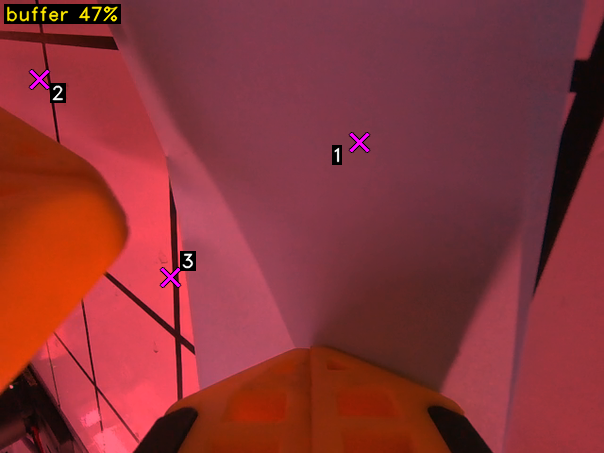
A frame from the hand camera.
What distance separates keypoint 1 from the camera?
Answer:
Looks like 2.8 in.
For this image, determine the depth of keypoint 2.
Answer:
I'd estimate 6.9 in.
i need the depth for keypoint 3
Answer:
It's about 5.3 in away.
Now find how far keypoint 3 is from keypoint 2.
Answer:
They're about 4.9 in apart.
